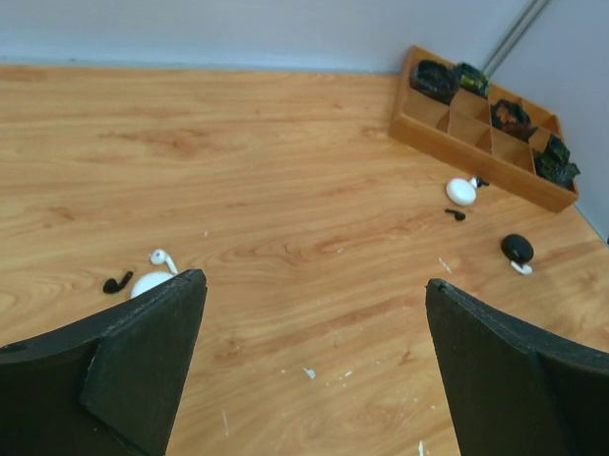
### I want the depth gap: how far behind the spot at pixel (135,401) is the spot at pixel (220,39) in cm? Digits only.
51.4

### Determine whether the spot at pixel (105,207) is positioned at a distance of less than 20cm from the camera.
no

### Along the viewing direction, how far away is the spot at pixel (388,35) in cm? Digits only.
73.2

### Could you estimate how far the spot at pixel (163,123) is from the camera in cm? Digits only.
51.6

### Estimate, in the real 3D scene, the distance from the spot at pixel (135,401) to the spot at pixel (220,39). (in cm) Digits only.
62.2

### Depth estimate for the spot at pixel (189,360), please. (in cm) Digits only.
13.4

